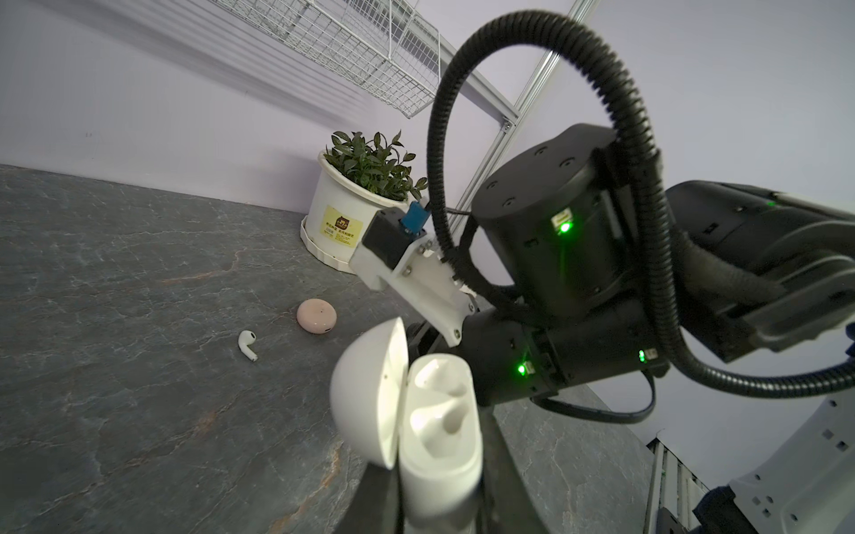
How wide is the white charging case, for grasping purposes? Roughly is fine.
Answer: 30 millimeters
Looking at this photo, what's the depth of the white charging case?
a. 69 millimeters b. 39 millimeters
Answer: a.
